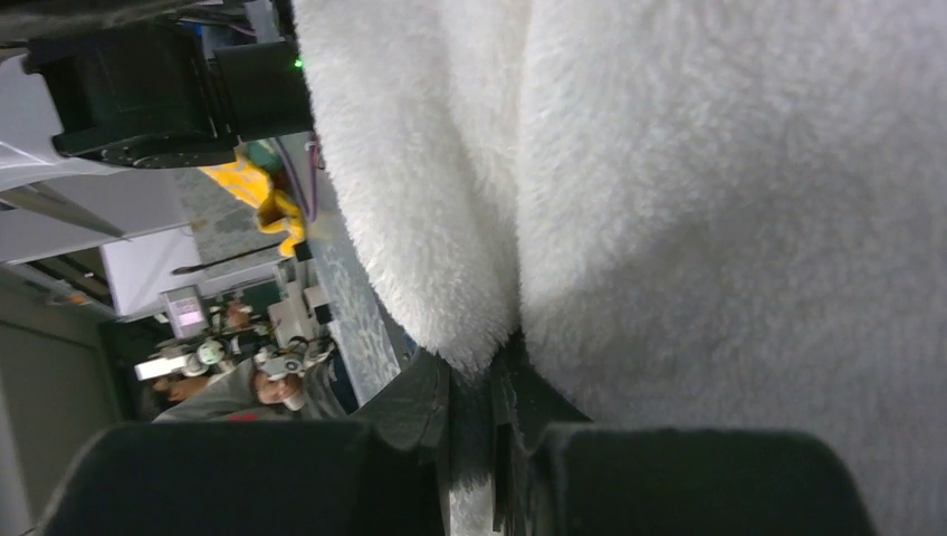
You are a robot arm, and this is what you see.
the towel @ <639, 181> sideways distance from gripper:
1.3 inches right
the towel @ <639, 181> observed depth:
3.8 inches
